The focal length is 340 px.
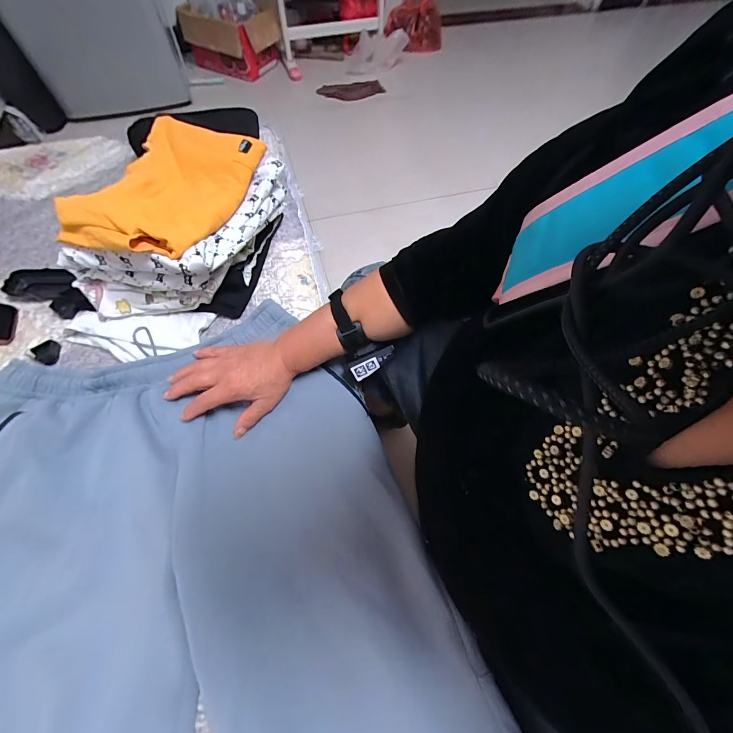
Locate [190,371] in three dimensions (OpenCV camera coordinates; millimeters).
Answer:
(-229, 5, 442)

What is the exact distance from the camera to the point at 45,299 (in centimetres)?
54.2

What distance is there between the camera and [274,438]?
0.46 m

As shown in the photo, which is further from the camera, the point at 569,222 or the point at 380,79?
the point at 380,79

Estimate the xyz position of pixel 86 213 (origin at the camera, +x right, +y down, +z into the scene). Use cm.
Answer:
(-36.3, -19.9, 43.5)

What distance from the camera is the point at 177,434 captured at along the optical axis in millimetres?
435

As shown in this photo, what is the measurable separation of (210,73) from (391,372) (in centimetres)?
154.3

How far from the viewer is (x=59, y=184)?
65.6 cm

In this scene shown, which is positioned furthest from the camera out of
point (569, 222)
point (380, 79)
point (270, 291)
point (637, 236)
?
point (380, 79)

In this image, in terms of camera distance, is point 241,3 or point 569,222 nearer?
point 569,222

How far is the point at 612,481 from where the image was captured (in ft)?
0.55

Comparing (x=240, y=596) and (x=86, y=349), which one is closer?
(x=240, y=596)

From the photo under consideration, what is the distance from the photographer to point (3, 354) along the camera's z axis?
0.51 metres

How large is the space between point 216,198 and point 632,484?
0.57 m

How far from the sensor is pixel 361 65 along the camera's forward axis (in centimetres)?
164.1

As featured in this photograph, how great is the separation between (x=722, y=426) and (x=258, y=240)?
22.99 inches

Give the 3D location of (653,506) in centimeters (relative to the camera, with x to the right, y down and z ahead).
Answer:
(13.0, 6.3, 15.4)

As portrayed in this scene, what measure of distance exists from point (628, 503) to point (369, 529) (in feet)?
1.03

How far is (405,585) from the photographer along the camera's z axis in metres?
0.39

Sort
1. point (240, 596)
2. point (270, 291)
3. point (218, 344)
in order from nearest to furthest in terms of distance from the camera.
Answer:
point (240, 596)
point (218, 344)
point (270, 291)

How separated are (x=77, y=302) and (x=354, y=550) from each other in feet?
1.84

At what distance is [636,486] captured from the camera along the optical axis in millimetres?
158

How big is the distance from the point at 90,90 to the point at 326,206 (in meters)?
1.02
